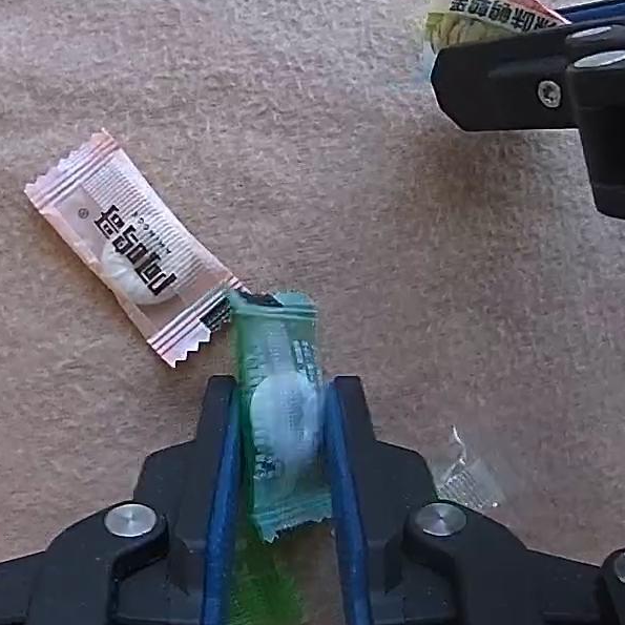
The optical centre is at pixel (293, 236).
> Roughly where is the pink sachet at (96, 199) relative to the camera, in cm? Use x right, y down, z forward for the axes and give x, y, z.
[-3.8, -0.6, 12.8]
